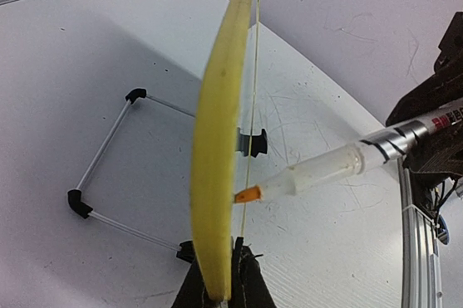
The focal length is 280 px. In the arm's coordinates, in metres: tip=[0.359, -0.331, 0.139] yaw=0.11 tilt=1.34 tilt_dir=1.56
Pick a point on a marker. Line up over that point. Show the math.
Marker: at (391, 143)
Where the gripper would land: (142, 305)
Error right in the picture: about 0.025 m
Error up in the picture: about 0.014 m
Picture right, in the arm's axes = (cos(yaw), sin(yaw)) = (cos(0.11), sin(0.11)) = (0.994, 0.110)
Picture up, in the arm's axes = (-sin(yaw), cos(yaw)) = (-0.110, 0.994)
Move = error right * picture right + error up * picture up = 0.025 * (0.994, 0.110) + 0.014 * (-0.110, 0.994) = (0.023, 0.017) m
Goal = tip + move = (0.359, -0.331) + (0.023, 0.017) = (0.382, -0.314) m
Length of the move = sqrt(0.023^2 + 0.017^2) = 0.029 m
Lined up already (within 0.02 m)? 0.029 >= 0.02, so no
